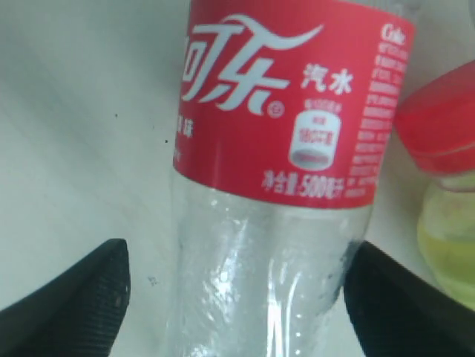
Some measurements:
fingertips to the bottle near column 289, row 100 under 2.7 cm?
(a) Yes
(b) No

(b)

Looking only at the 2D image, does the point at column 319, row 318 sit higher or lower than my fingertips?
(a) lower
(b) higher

(a)

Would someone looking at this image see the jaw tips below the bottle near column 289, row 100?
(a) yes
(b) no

(a)

